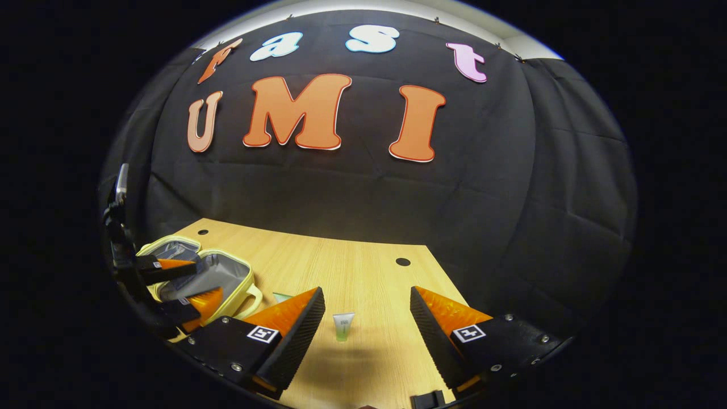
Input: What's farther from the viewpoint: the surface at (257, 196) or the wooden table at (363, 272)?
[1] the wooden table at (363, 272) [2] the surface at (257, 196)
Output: 2
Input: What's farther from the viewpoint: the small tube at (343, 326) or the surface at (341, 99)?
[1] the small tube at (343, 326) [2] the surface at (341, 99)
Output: 2
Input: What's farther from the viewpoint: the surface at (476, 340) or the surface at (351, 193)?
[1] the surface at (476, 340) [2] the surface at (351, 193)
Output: 2
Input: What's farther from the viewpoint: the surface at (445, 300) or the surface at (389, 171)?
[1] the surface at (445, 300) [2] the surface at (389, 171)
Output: 2
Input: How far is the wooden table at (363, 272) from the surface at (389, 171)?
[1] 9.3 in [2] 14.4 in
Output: 2
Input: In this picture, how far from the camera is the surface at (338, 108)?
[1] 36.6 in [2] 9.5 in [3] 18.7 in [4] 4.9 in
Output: 3
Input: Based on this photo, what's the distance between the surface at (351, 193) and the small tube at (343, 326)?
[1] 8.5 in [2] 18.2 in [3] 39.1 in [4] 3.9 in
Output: 2
